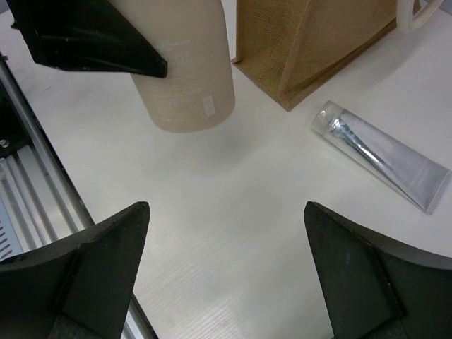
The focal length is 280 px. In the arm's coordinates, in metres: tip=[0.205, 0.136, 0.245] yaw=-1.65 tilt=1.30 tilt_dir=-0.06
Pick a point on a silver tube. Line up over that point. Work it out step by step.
Silver tube: pixel (417, 176)
Spot straight below the gripper: (242, 262)
Gap right in the image ≈ 0.242 m
Gap up in the image ≈ 0.106 m
Image right, in the arm's axes = (cos(yaw), sin(yaw)) = (cos(-1.65), sin(-1.65)) = (-0.079, -0.997)
Image up, in the arm's axes = (-sin(yaw), cos(yaw)) = (0.997, -0.079)
Move = gap right × image right + gap up × image up = 0.242 × (-0.079, -0.997) + 0.106 × (0.997, -0.079) = (0.087, -0.250) m
Target = tip + move = (0.205, 0.136) + (0.087, -0.250) = (0.292, -0.114) m
Distance to move = √(0.087² + (-0.250)²) = 0.265 m
Lined up already (within 0.02 m)? 0.265 ≥ 0.02, so no
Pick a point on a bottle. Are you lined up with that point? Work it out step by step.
Bottle: pixel (193, 100)
Spot straight below the gripper: (242, 262)
Gap right in the image ≈ -0.032 m
Gap up in the image ≈ 0.111 m
Image right, in the arm's axes = (cos(yaw), sin(yaw)) = (cos(-1.65), sin(-1.65)) = (-0.079, -0.997)
Image up, in the arm's axes = (-sin(yaw), cos(yaw)) = (0.997, -0.079)
Move = gap right × image right + gap up × image up = -0.032 × (-0.079, -0.997) + 0.111 × (0.997, -0.079) = (0.113, 0.023) m
Target = tip + move = (0.205, 0.136) + (0.113, 0.023) = (0.318, 0.159) m
Distance to move = √(0.113² + 0.023²) = 0.115 m
Lined up (within 0.02 m)? 0.115 ≥ 0.02, so no
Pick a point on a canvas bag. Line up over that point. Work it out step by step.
Canvas bag: pixel (295, 42)
Spot straight below the gripper: (242, 262)
Gap right in the image ≈ 0.076 m
Gap up in the image ≈ 0.238 m
Image right, in the arm's axes = (cos(yaw), sin(yaw)) = (cos(-1.65), sin(-1.65)) = (-0.079, -0.997)
Image up, in the arm's axes = (-sin(yaw), cos(yaw)) = (0.997, -0.079)
Move = gap right × image right + gap up × image up = 0.076 × (-0.079, -0.997) + 0.238 × (0.997, -0.079) = (0.231, -0.095) m
Target = tip + move = (0.205, 0.136) + (0.231, -0.095) = (0.436, 0.041) m
Distance to move = √(0.231² + (-0.095)²) = 0.250 m
Lined up already (within 0.02 m)? 0.250 ≥ 0.02, so no
